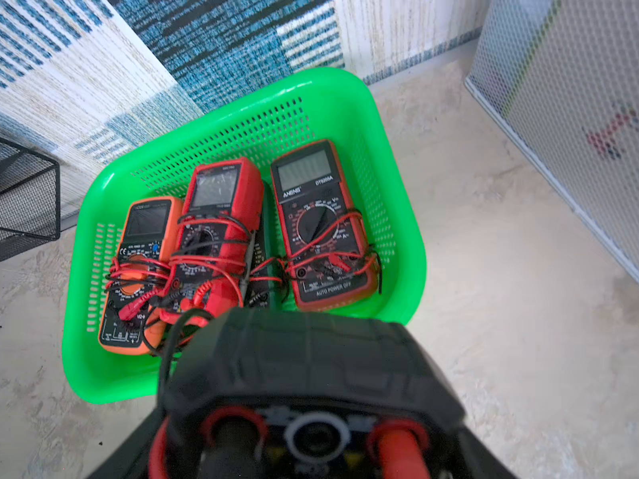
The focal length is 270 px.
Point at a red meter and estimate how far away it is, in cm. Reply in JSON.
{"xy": [333, 268], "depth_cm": 27.8}
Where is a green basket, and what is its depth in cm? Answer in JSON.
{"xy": [319, 103], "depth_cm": 30.4}
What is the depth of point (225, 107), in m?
0.312
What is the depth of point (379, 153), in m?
0.235
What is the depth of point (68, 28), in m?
0.281
